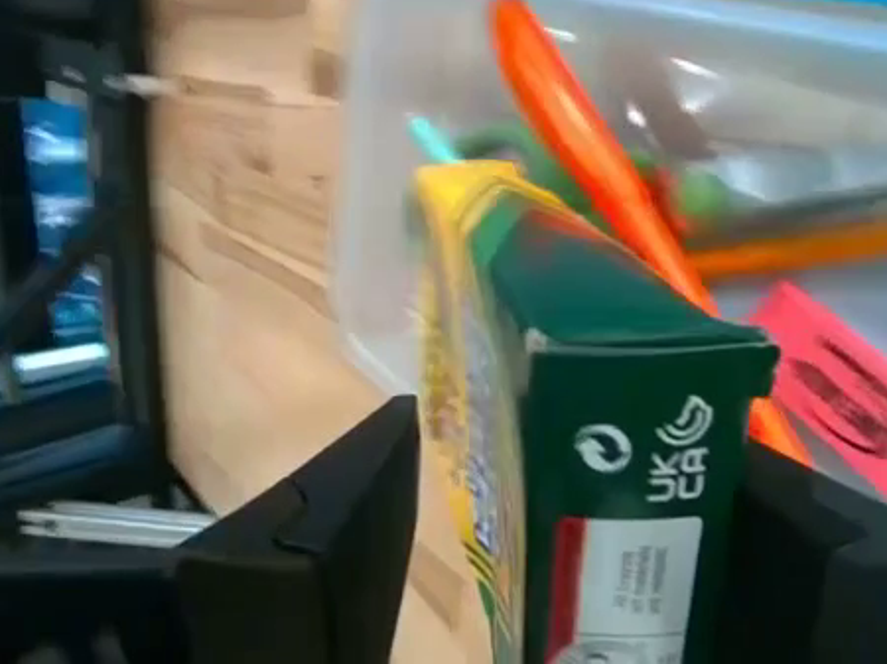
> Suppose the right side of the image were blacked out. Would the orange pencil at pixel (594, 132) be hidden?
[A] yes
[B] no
A
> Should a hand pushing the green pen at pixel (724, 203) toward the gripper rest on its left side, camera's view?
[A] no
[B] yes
A
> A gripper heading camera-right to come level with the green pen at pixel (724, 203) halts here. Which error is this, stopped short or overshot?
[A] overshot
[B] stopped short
B
